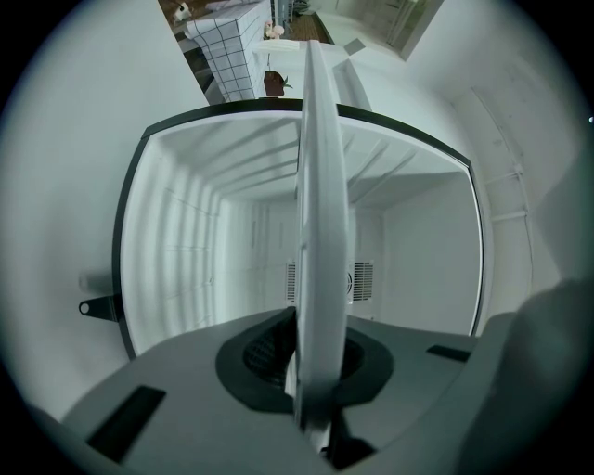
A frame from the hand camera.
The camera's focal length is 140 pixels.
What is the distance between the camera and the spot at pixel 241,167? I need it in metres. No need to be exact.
About 0.17 metres.
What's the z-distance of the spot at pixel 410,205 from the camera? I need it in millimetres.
About 226 millimetres.
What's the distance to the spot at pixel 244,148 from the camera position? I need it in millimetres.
About 135 millimetres.
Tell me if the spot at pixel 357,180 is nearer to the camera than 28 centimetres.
Yes.
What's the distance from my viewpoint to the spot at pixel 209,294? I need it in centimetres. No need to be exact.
About 24 centimetres.
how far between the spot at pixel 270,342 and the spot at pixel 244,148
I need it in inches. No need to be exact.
About 7 inches.
